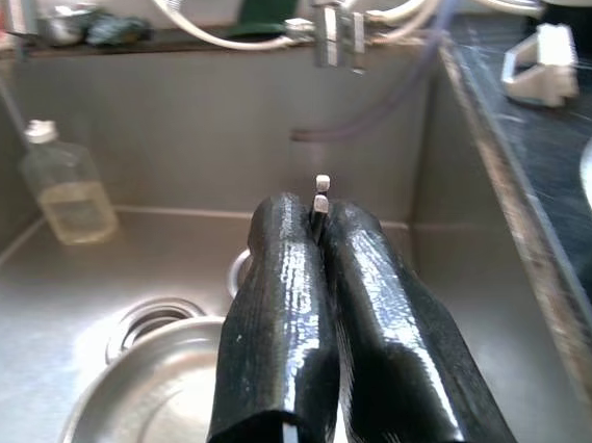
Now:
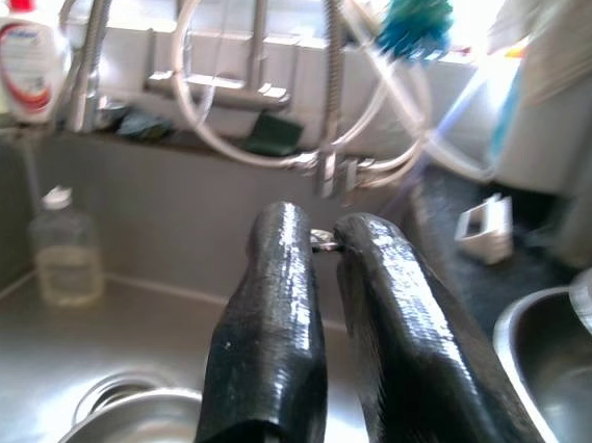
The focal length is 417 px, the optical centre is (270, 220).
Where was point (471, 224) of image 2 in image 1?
[519, 66]
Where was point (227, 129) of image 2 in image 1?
[210, 14]
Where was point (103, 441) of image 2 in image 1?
[134, 370]
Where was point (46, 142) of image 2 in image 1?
[17, 71]
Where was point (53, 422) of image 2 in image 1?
[87, 358]
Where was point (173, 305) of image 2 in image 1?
[191, 226]
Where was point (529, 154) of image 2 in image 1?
out of view
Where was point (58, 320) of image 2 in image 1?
[77, 259]
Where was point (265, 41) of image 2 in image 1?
out of view
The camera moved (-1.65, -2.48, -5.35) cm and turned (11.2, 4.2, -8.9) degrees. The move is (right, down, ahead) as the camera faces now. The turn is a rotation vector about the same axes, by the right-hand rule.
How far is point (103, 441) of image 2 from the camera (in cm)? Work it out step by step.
In image 1: (134, 370)
Lens distortion: small
With the camera's turn undone = (134, 370) rotated by (-11.2, -4.2, 8.9) degrees = (53, 447)
Disparity in x = 53 - 103 = -50 px
Pixels from centre = 53 - 270 = -217 px
Depth = (focal length × move right - pixels from centre × move ahead) / disparity = (417 × (-1.65) - (-217) × (-5.35)) / (-50) = (-688.05 - 1160.95) / (-50) = -1849 / (-50) = 37.0 cm
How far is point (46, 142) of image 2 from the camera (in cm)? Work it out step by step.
In image 1: (17, 71)
Lens distortion: small
With the camera's turn undone = (17, 71) rotated by (-11.2, -4.2, 8.9) degrees = (10, 115)
Disparity in x = 10 - 46 = -36 px
Pixels from centre = 10 - 270 = -260 px
Depth = (focal length × move right - pixels from centre × move ahead) / disparity = (417 × (-1.65) - (-260) × (-5.35)) / (-36) = (-688.05 - 1391) / (-36) = -2079.05 / (-36) = 57.8 cm
